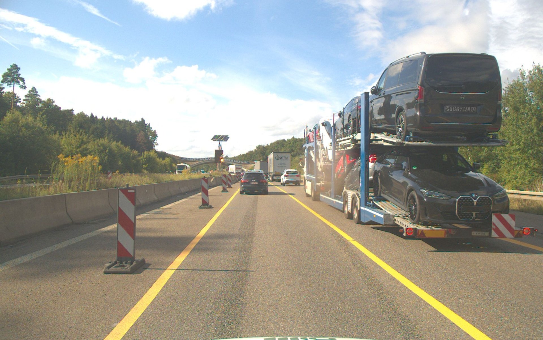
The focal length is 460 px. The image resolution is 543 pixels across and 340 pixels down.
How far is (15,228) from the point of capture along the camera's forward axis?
9743 millimetres

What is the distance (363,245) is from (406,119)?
282 cm

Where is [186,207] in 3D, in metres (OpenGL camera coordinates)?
(-3.70, -1.59, -18.92)

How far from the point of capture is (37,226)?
1060 cm

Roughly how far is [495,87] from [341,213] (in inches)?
333

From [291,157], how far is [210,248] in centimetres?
5597

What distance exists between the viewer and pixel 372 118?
38.7 ft

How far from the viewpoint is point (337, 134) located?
666 inches

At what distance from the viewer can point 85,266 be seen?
6818 mm

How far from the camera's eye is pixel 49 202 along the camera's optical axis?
11476 mm

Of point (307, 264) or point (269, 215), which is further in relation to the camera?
point (269, 215)

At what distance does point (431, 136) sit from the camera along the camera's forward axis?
10.5m

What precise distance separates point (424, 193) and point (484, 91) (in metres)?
2.22

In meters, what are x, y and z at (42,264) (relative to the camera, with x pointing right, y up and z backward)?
(-3.83, -1.52, -7.49)

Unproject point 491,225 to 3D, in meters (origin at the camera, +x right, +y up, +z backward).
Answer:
(4.23, -1.08, -8.97)

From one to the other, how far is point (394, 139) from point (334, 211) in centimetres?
736

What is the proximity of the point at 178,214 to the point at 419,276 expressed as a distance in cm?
1101

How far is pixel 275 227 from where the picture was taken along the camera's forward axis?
40.4 ft

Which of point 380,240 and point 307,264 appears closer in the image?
point 307,264

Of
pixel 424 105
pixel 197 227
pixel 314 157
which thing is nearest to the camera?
pixel 424 105

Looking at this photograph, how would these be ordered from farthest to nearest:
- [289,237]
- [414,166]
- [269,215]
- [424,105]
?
1. [269,215]
2. [289,237]
3. [414,166]
4. [424,105]

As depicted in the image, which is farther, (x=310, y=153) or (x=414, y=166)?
(x=310, y=153)

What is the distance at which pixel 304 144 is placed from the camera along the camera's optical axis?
27.8 m
